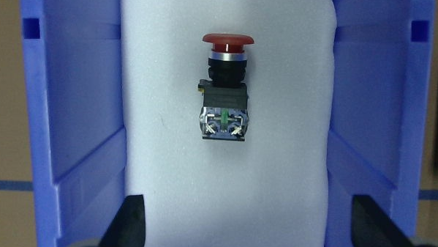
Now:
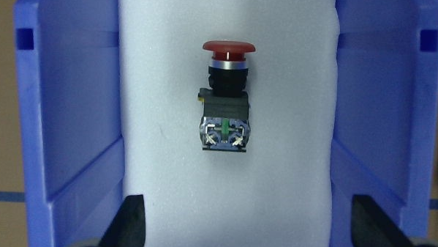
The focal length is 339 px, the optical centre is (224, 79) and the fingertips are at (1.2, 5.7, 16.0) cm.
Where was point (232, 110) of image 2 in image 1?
[231, 101]
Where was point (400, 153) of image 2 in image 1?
[391, 140]
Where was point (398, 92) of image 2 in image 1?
[390, 82]
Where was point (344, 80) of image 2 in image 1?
[341, 72]
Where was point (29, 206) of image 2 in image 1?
[37, 188]
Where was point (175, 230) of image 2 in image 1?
[175, 218]
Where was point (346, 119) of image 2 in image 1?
[342, 110]
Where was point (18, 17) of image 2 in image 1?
[24, 7]
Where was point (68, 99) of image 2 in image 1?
[72, 87]
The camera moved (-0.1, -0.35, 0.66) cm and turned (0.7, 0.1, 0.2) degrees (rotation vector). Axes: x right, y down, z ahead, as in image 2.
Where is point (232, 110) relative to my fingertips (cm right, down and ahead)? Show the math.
Same point in image 1: (231, 101)
Lens distortion: small
With the camera's turn undone = (231, 101) rotated by (-0.7, -0.1, -0.2) degrees = (230, 105)
Shift in y = 105 − 110 = -5 px, too small to triangulate
Estimated depth ≈ 24.1 cm
Right of the camera = (x − centre x) × depth ÷ focal length = (232 − 224) × 24.1 ÷ 339 = 0.6 cm
Down from the camera = (y − centre y) × depth ÷ focal length = (110 − 79) × 24.1 ÷ 339 = 2.2 cm
From the fingertips = (right, down, depth) − fingertips = (0.6, 2.2, 24.1) − (1.2, 5.7, 16.0) = (-0.6, -3.5, 8.1) cm
If I closed now, would that point be between the fingertips? no
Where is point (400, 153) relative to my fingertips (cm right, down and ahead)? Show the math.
Same point in image 1: (391, 140)
Lens distortion: small
With the camera's turn undone = (391, 140) rotated by (-0.7, -0.1, -0.2) degrees = (391, 144)
Shift in x = 391 − 400 = -9 px, too small to triangulate
Estimated depth ≈ 17.3 cm
Right of the camera = (x − centre x) × depth ÷ focal length = (400 − 224) × 17.3 ÷ 339 = 9.0 cm
Down from the camera = (y − centre y) × depth ÷ focal length = (153 − 79) × 17.3 ÷ 339 = 3.8 cm
From the fingertips = (right, down, depth) − fingertips = (9.0, 3.8, 17.3) − (1.2, 5.7, 16.0) = (7.8, -1.9, 1.3) cm
If I closed now, would that point be between the fingertips? no
